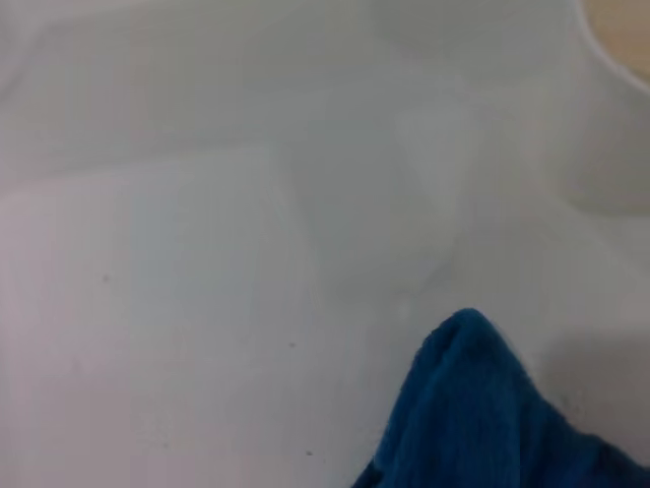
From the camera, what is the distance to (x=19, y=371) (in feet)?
0.769

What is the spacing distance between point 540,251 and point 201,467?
5.71 inches

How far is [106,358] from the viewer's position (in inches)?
9.29

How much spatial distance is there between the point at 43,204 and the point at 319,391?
13.9cm

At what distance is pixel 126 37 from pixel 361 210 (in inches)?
5.65

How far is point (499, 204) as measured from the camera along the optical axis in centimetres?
23.7

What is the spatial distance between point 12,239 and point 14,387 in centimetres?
6.0

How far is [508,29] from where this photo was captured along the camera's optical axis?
27.3cm

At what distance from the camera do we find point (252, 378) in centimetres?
23.0

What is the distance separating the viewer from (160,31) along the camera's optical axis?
0.949 ft

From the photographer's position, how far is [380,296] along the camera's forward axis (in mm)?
233

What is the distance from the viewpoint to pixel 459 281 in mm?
230

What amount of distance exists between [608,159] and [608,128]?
0.011 metres

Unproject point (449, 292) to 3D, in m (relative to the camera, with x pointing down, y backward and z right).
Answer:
(0.017, -0.229, 0.044)

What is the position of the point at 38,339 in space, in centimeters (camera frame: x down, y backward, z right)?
(3.6, -23.9, -11.3)

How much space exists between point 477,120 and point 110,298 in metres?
0.164

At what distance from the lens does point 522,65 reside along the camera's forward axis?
0.266 m

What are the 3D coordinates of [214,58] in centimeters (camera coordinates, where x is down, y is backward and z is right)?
(-8.5, -28.1, -5.3)
